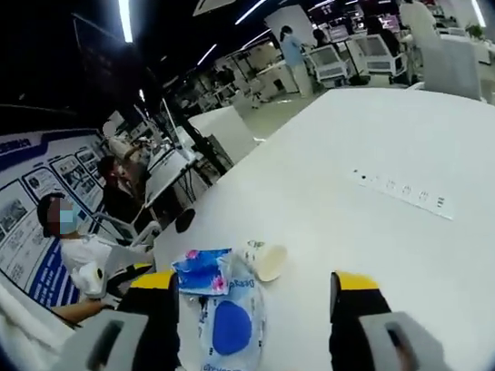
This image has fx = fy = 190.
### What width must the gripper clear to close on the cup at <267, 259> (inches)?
About 2.7 inches.

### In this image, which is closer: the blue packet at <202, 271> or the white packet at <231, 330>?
The white packet.

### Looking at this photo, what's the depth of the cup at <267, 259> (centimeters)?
About 31.6 centimeters.

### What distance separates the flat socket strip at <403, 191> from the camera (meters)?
About 0.301 meters.

